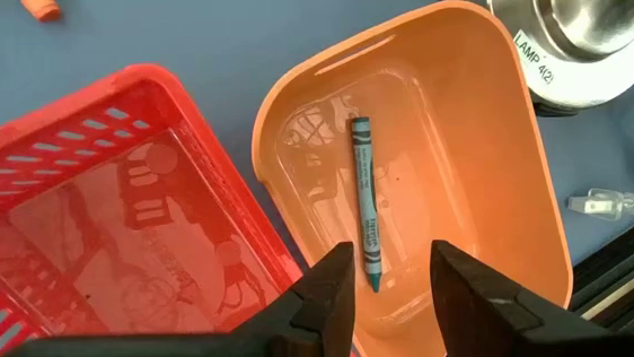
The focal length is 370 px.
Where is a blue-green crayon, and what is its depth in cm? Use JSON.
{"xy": [361, 123], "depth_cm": 17.3}
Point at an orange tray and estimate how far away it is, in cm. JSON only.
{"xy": [423, 73], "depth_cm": 17.6}
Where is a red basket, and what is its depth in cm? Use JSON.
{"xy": [140, 249], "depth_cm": 15.7}
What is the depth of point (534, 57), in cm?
16.8
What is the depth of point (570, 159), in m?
0.236
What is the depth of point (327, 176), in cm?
17.8
